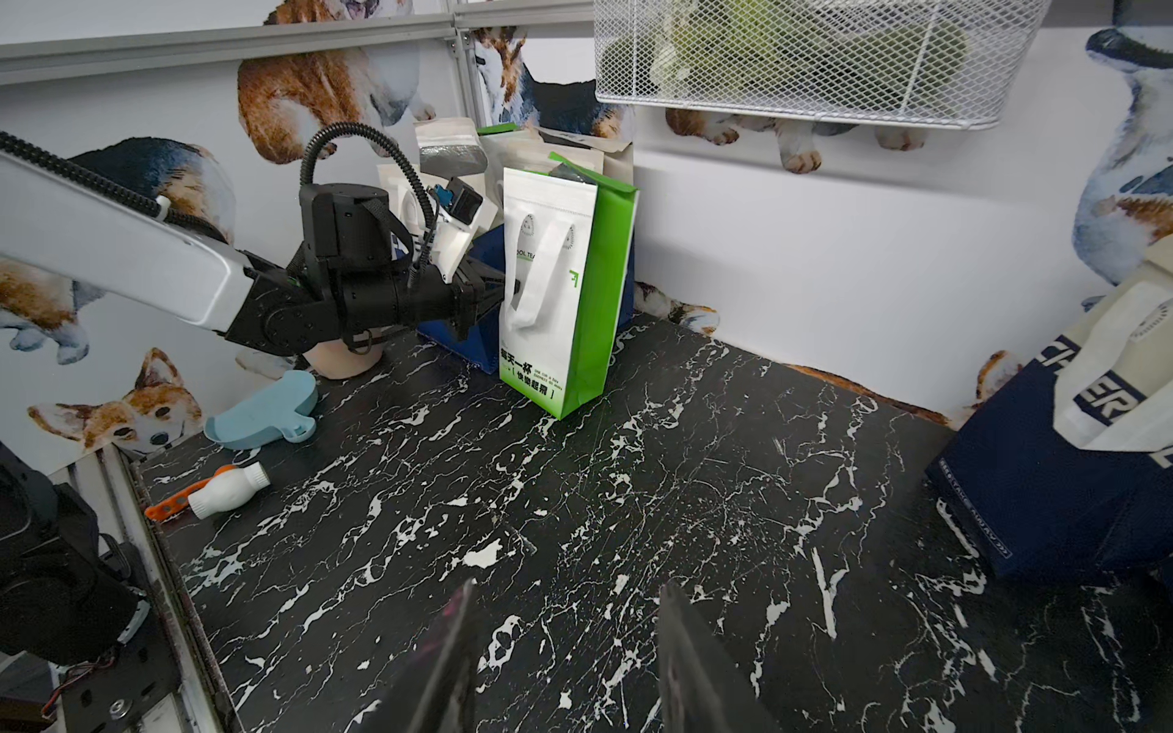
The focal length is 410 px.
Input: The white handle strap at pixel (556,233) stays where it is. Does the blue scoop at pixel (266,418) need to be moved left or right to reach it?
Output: Right
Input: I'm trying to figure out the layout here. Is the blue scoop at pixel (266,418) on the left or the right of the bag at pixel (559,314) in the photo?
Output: Left
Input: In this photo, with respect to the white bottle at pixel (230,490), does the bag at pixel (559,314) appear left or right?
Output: Right
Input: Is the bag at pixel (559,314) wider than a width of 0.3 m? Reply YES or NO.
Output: NO
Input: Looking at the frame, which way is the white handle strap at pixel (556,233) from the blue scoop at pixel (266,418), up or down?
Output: Up
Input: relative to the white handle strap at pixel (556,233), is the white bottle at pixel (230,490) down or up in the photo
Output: Down
